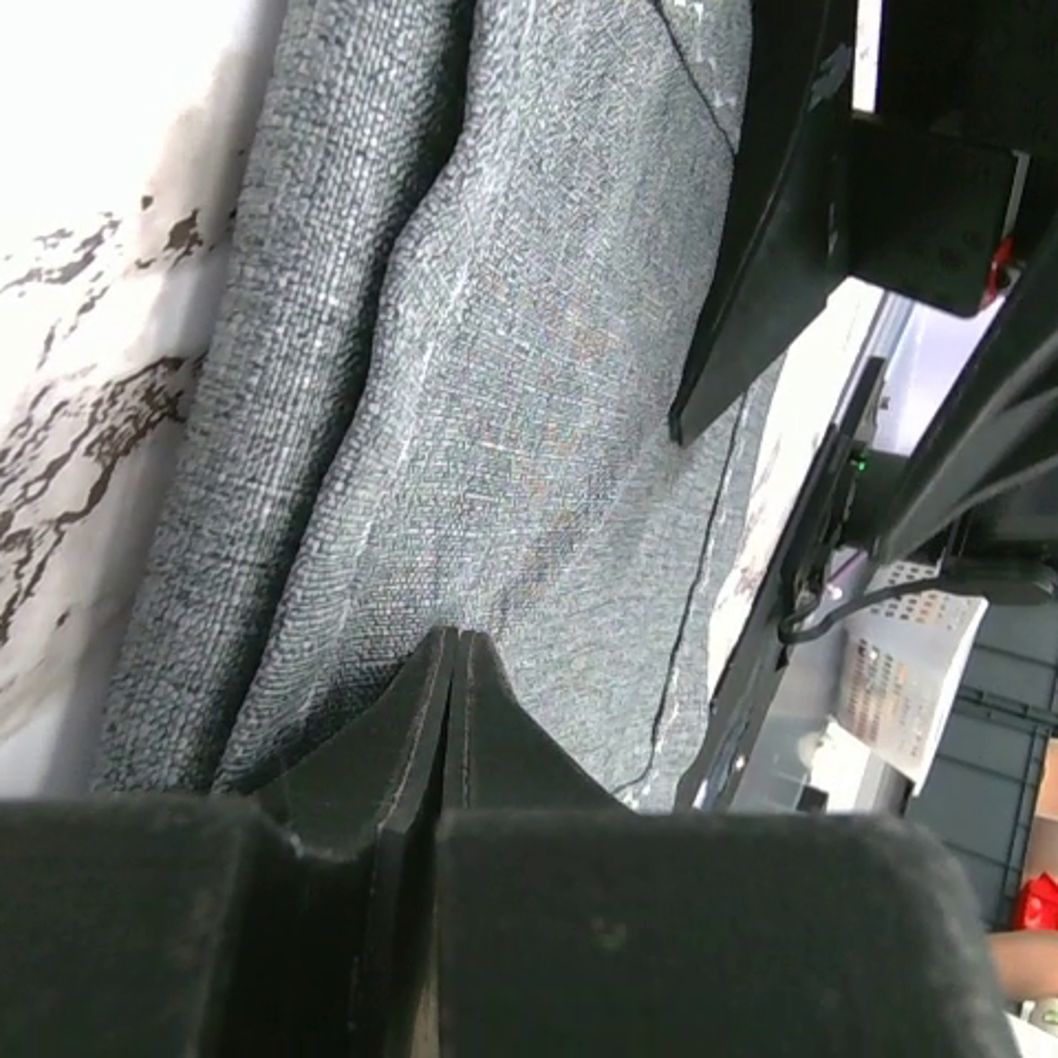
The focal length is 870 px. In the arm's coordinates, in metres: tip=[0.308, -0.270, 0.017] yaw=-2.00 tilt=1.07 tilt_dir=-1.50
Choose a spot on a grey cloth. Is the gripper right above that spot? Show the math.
Grey cloth: at (512, 497)
Where the gripper would land: (420, 636)
Offset right in the picture: about 0.030 m
Offset up in the picture: about 0.017 m
Picture right, in the arm's axes = (cos(yaw), sin(yaw)) = (cos(-2.00), sin(-2.00)) = (-0.416, -0.909)
Picture up, in the arm's axes = (-sin(yaw), cos(yaw)) = (0.909, -0.416)
Move = offset right * picture right + offset up * picture up = 0.030 * (-0.416, -0.909) + 0.017 * (0.909, -0.416) = (0.003, -0.034) m
Goal = tip + move = (0.308, -0.270) + (0.003, -0.034) = (0.311, -0.304) m
Distance to move = sqrt(0.003^2 + (-0.034)^2) = 0.034 m
Lined up (within 0.02 m)? 0.034 >= 0.02, so no
